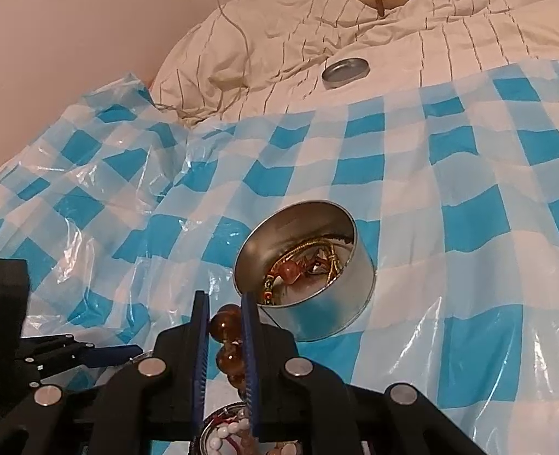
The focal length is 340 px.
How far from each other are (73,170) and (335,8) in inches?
31.33

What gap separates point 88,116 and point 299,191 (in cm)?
40.2

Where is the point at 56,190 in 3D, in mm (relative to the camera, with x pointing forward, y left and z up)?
(397, 311, 52)

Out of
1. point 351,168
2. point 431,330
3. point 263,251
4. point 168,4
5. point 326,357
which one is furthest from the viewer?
point 168,4

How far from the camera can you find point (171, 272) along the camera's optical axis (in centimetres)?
32.3

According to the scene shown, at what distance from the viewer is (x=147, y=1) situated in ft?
2.875

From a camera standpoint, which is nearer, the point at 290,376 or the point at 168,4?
the point at 290,376

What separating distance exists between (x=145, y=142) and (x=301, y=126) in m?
0.248

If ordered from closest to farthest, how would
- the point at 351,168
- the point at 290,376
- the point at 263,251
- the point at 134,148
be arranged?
1. the point at 290,376
2. the point at 263,251
3. the point at 351,168
4. the point at 134,148

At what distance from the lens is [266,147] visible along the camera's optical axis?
1.460ft

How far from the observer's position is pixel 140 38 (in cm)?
86.8

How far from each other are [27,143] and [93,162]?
15.23 inches

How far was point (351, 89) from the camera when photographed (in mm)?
535

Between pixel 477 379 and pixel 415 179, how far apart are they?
0.646ft

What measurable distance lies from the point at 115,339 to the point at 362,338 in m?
0.242

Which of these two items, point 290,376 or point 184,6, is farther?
point 184,6

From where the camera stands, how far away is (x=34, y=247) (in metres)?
0.348

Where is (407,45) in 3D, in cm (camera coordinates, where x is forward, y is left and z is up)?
(57.5, -27.3, 35.8)

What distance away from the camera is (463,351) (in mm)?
163

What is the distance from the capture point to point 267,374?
0.254ft

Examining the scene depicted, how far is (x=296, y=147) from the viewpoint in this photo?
1.429 feet

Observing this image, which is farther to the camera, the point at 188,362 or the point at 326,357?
the point at 326,357

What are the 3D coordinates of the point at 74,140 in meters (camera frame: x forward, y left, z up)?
(0.467, 0.334, 0.144)
